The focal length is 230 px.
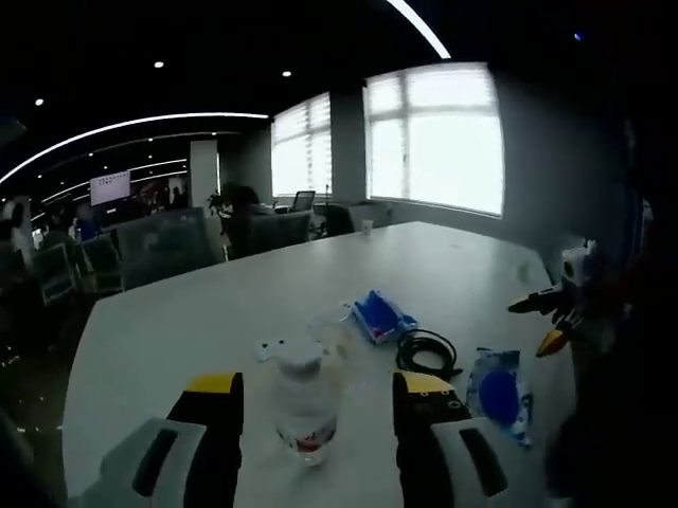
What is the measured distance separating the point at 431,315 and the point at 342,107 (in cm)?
369.4

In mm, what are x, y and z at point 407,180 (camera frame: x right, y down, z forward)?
(1020, -1148, 2594)

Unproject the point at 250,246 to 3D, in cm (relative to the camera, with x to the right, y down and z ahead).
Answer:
(-43.1, -13.4, 120.4)

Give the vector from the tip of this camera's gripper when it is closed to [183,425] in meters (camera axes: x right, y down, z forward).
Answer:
(-0.045, 0.002, -0.075)

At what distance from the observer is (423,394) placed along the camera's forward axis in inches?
2.86

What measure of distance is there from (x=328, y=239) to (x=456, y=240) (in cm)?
78.8

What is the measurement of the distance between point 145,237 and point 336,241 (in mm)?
965

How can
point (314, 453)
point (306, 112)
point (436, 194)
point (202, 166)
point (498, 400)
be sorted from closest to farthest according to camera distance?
point (314, 453) < point (498, 400) < point (436, 194) < point (306, 112) < point (202, 166)

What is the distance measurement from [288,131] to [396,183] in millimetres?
2965

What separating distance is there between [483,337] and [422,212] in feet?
7.809

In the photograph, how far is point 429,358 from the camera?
1.191 feet

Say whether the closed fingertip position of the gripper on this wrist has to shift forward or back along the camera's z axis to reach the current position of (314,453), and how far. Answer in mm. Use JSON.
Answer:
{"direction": "forward", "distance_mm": 58}

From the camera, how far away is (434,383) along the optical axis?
3.12 inches

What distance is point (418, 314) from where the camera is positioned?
504 millimetres

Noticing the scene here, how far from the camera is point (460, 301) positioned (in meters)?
0.550

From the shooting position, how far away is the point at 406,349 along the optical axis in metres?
0.380

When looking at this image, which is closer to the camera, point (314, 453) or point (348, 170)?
point (314, 453)

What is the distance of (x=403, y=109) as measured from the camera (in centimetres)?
229.2

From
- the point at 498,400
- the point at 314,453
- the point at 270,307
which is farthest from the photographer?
the point at 270,307

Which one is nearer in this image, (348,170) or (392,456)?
(392,456)

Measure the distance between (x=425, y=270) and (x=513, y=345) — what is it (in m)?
0.463

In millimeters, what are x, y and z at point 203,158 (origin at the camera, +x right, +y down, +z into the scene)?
(-3404, -3078, 4960)

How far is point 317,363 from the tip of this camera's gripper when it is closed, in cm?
2.0

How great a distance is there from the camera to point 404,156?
2.514 meters

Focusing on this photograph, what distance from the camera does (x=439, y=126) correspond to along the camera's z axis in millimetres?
2025

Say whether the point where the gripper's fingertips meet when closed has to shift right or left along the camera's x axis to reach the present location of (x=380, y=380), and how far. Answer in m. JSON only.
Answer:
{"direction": "right", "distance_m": 0.089}
